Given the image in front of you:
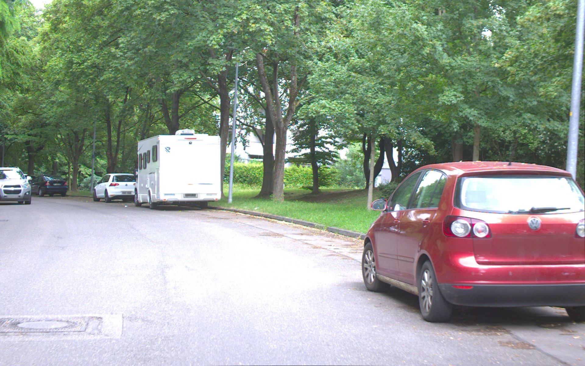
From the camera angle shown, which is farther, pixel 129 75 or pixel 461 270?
pixel 129 75

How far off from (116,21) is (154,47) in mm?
3159

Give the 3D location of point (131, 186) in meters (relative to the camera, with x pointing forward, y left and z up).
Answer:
(51.64, 7.85, -0.35)

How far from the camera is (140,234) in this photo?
23365 millimetres

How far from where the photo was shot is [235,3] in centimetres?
3862

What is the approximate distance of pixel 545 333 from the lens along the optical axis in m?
9.57

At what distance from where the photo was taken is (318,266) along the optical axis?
52.2 ft

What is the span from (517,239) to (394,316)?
5.33ft

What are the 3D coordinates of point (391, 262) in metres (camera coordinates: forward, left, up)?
(11.84, -1.15, -0.93)

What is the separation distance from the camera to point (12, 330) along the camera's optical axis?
9.15 m

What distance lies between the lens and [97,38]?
157ft

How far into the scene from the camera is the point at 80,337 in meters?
8.80

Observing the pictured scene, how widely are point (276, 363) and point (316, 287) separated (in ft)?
16.4

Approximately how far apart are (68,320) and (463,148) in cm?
3552

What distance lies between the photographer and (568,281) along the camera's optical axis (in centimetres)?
953

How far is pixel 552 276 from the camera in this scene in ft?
31.2

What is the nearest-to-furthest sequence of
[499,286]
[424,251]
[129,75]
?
1. [499,286]
2. [424,251]
3. [129,75]

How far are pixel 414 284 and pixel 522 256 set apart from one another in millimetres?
1653

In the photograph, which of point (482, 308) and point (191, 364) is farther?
point (482, 308)

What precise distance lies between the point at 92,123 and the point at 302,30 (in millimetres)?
25773

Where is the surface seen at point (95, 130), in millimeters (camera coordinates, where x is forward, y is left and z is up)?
(71873, 13397, 3342)

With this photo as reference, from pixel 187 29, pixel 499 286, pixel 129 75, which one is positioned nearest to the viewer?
pixel 499 286

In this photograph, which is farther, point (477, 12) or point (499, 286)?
point (477, 12)
